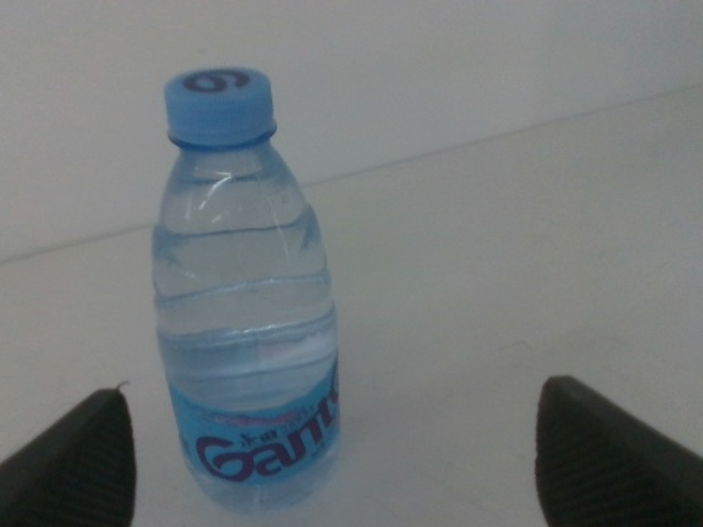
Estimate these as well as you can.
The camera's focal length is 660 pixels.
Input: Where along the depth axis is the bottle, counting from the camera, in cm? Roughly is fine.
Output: 21 centimeters
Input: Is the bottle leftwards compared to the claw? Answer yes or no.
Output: yes
